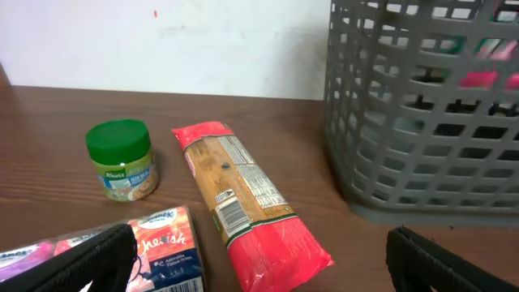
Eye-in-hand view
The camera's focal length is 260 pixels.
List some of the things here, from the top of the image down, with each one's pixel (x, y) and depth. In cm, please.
gray plastic basket: [422, 119], 22.4 cm
green lid jar: [120, 151], 28.2 cm
red packaged food bar: [269, 248], 24.4 cm

